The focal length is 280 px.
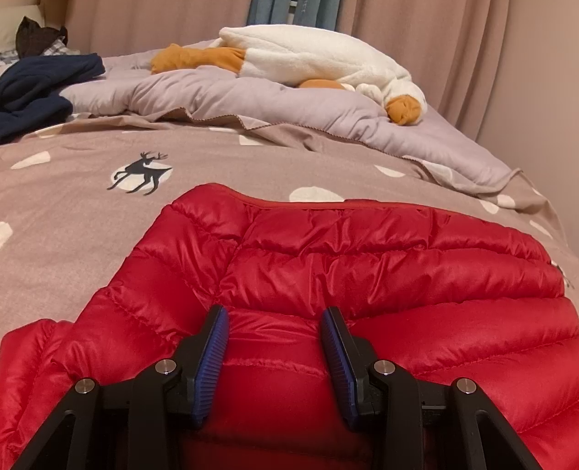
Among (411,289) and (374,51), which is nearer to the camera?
(411,289)

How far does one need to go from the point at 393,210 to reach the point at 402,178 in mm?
265

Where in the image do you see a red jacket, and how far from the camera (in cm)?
[370, 277], 13.3 cm

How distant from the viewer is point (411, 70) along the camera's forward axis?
1.04 metres

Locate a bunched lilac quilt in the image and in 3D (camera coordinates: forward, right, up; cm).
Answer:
[204,96], at (39.3, -13.1, 21.9)

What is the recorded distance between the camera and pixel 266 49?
52.4cm

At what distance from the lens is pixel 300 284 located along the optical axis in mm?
129

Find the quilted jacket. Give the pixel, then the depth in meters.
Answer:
(393, 277), 0.131 meters

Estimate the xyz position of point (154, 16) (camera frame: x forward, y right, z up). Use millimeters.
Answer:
(892, -598, 1006)

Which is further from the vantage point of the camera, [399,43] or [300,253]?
[399,43]

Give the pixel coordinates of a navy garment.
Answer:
(31, 96)

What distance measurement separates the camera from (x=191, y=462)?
2.23 inches

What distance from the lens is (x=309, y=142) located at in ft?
1.30

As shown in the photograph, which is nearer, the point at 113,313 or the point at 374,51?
the point at 113,313

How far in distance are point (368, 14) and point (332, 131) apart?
3.155 ft

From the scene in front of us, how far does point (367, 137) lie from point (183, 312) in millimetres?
411

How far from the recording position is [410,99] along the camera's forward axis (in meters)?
0.60

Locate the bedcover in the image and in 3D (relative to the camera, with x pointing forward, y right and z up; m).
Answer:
(49,222), at (0.175, -0.202, 0.013)

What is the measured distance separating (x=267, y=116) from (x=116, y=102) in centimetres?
29.8

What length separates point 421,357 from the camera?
0.317 feet

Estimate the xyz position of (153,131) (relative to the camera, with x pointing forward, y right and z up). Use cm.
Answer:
(36.3, -19.8, 15.5)

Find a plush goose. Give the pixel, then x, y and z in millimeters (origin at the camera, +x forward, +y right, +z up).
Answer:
(315, 54), at (533, 61, 398)

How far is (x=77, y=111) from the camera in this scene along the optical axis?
0.41 metres
